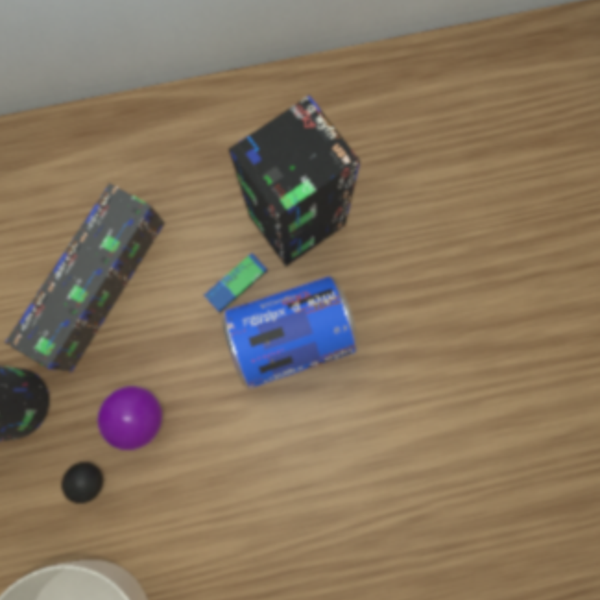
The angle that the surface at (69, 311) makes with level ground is 1 degree.
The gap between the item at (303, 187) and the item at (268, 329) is 29 mm.
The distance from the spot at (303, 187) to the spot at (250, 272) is 178 mm.
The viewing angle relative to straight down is 9 degrees.
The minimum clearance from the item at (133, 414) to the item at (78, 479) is 25 mm.
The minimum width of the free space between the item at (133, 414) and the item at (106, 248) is 50 mm.
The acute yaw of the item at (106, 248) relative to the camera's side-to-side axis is 61 degrees.
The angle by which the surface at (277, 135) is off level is 0 degrees.
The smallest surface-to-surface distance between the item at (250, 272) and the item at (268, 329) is 15 mm.
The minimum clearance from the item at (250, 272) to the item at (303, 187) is 16 mm.
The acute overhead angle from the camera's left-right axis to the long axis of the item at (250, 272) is 42 degrees.
